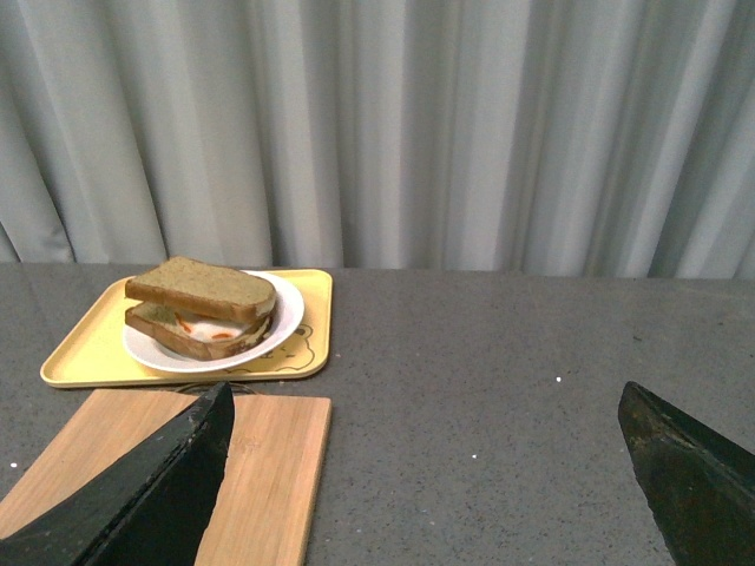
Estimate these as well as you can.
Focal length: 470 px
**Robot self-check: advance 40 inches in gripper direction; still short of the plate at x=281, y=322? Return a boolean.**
False

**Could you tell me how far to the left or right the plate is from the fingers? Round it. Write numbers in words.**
Left: five inches.

